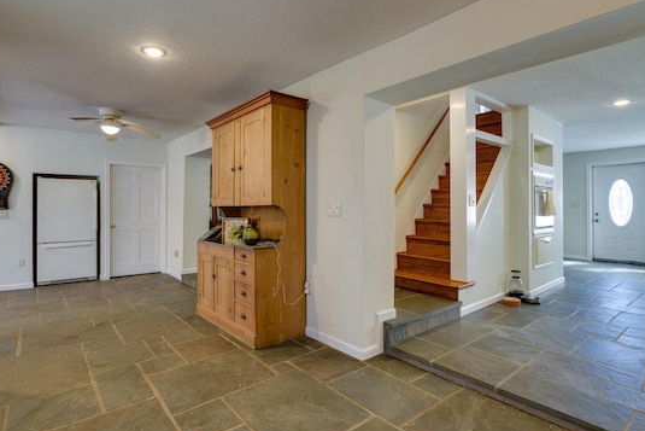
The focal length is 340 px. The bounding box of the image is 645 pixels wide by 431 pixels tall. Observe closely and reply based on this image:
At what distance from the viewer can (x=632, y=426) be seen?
1.92 metres

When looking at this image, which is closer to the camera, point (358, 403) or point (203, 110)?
point (358, 403)

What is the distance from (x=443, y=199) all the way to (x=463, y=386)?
2993mm

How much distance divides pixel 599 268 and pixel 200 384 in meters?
7.55

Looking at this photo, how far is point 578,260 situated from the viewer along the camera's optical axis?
7885 mm

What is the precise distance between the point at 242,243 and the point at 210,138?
2.27 meters

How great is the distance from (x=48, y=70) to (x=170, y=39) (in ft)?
4.81

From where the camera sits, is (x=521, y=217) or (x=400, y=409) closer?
(x=400, y=409)

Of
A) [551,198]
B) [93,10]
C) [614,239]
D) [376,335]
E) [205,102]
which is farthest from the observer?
[614,239]

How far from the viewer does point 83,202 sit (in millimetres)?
5445

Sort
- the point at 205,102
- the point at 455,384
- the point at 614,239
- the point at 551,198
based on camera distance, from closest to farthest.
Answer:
the point at 455,384 < the point at 205,102 < the point at 551,198 < the point at 614,239

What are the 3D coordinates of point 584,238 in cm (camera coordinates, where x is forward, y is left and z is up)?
(787, -582, -49)

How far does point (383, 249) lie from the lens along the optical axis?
2969mm

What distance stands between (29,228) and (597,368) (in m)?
6.98

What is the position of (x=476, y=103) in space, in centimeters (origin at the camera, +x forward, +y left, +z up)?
(410, -184, 135)

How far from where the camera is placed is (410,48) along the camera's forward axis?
2.40 metres

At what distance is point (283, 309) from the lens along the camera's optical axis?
10.4 ft

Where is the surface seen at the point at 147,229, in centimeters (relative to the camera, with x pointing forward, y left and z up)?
(613, 322, -26)

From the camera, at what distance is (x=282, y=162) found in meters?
3.08

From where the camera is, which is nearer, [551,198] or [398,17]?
[398,17]

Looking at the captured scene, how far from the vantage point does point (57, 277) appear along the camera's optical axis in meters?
5.30

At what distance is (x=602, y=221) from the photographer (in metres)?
7.64

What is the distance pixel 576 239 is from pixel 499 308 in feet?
18.0
